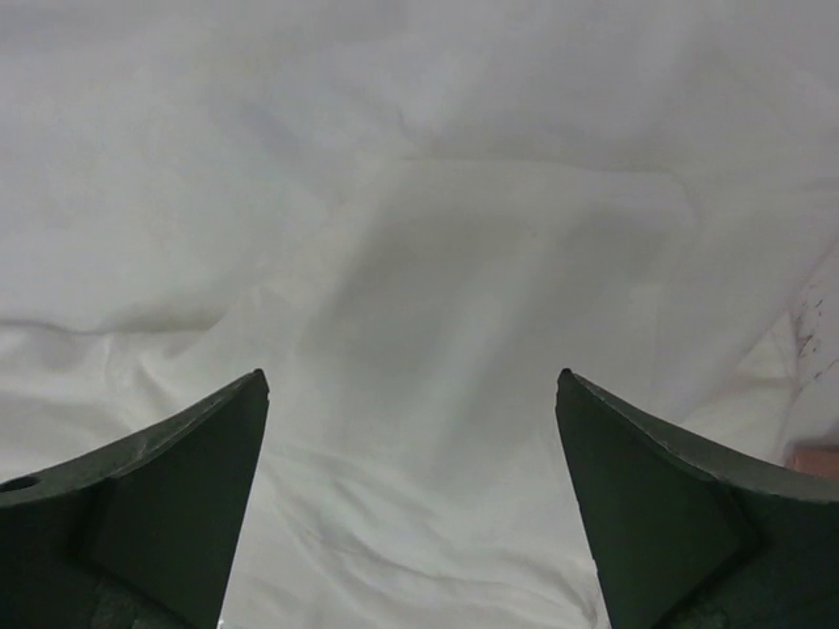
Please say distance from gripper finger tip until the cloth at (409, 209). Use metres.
0.063 m

